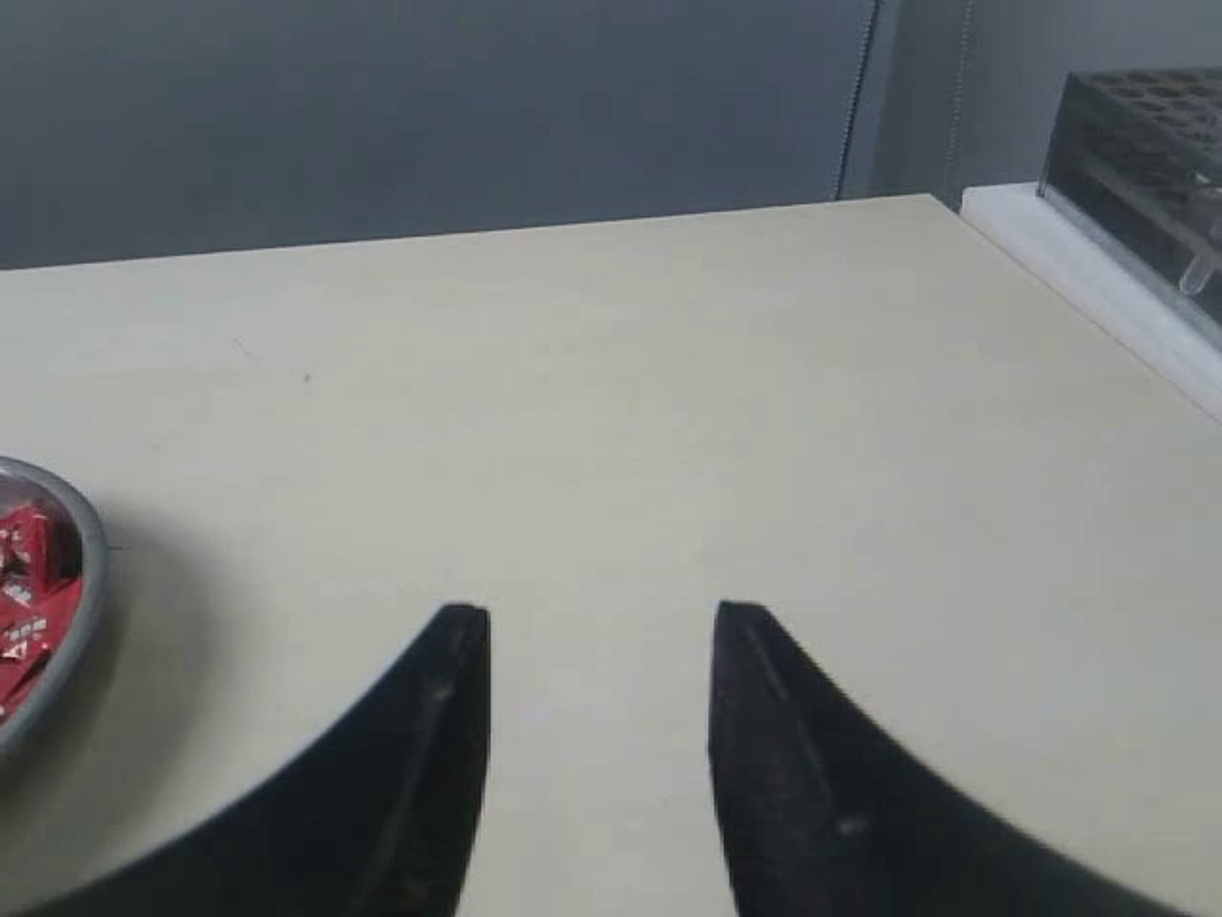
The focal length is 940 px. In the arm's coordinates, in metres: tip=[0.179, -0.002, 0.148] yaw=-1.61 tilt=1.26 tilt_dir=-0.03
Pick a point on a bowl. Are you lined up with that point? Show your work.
Bowl: at (62, 507)
Going straight down, the gripper lands: below the image
Gap right in the image ~ -0.213 m
Gap up in the image ~ 0.194 m
Image right, in the arm's axes = (cos(yaw), sin(yaw)) = (cos(-1.61), sin(-1.61)) = (-0.039, -0.999)
Image up, in the arm's axes = (-sin(yaw), cos(yaw)) = (0.999, -0.039)
Move = gap right * image right + gap up * image up = -0.213 * (-0.039, -0.999) + 0.194 * (0.999, -0.039) = (0.202, 0.205) m
New position = tip + move = (0.179, -0.002) + (0.202, 0.205) = (0.381, 0.203) m
Length of the move = sqrt(0.202**2 + 0.205**2) = 0.288 m
Lined up (within 0.02 m)? 0.288 >= 0.02, so no
